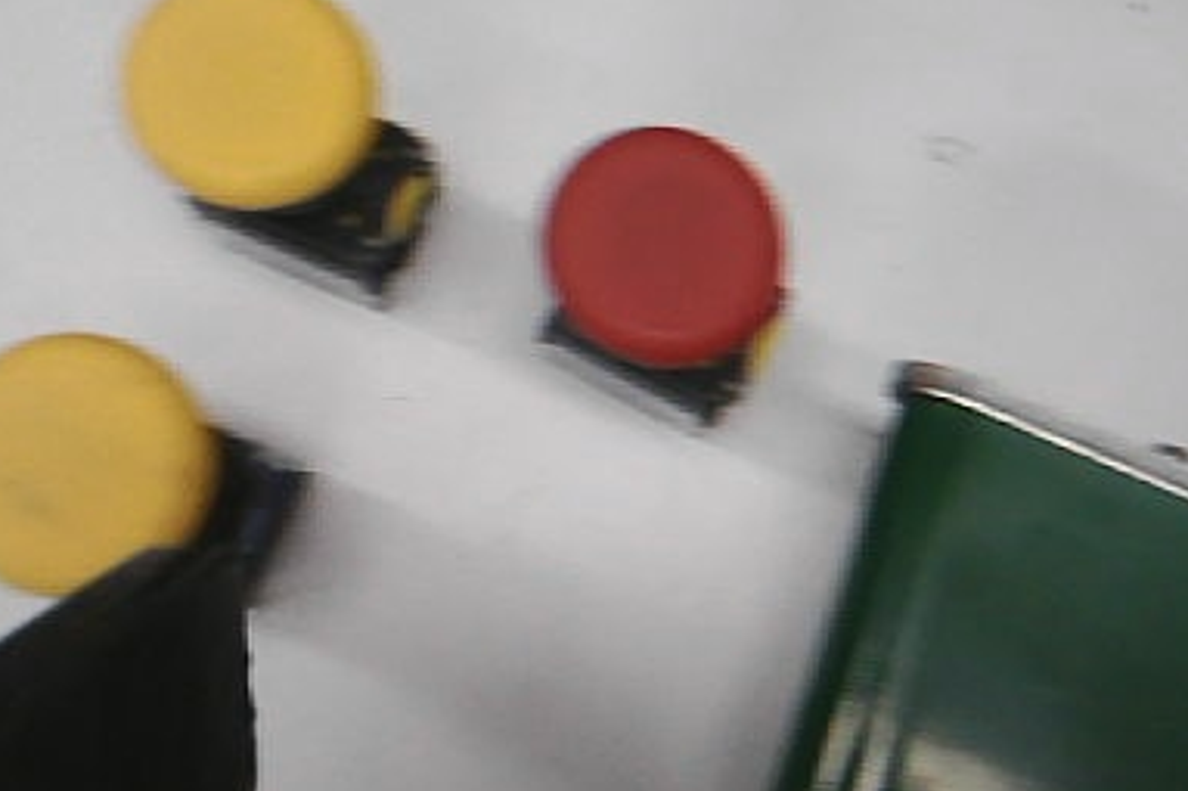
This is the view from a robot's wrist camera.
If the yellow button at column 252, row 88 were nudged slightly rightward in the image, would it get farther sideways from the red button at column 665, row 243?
no
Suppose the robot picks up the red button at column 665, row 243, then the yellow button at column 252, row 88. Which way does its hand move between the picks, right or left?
left
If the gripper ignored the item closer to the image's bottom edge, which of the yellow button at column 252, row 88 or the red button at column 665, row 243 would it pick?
the yellow button
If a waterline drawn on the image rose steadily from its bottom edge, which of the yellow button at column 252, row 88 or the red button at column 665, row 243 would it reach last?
the yellow button
